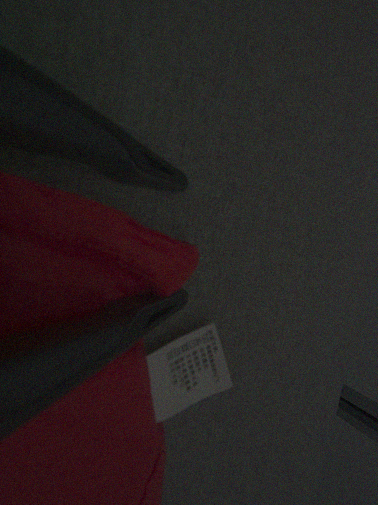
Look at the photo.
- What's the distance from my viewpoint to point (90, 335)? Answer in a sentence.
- The photo places point (90, 335) at a depth of 6.9 centimetres.
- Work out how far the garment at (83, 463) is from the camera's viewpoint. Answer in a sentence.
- The depth of the garment at (83, 463) is 9.1 centimetres.
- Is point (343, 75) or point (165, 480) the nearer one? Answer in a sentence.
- Out of point (343, 75) and point (165, 480), closest to the camera is point (165, 480).
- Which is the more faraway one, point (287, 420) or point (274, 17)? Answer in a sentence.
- In terms of distance to the camera, between point (287, 420) and point (274, 17) the larger belongs to point (287, 420).
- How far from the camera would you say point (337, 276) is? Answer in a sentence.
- The distance from the camera to point (337, 276) is 18.3 centimetres.
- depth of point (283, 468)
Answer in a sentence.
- The distance from the camera to point (283, 468) comes out to 17.7 centimetres.
